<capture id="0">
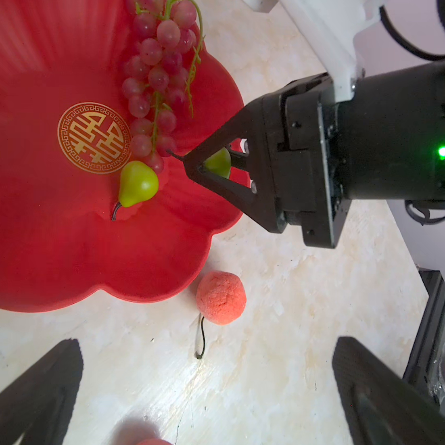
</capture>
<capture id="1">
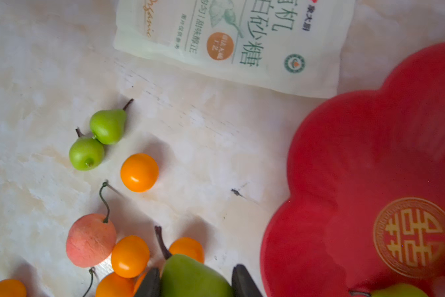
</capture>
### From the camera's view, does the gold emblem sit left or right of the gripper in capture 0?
Left

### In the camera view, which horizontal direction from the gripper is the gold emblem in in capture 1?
Right

